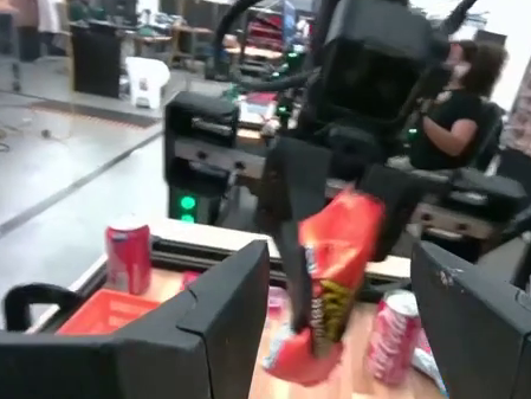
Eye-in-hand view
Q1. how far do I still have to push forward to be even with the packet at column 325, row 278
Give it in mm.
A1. 13 mm

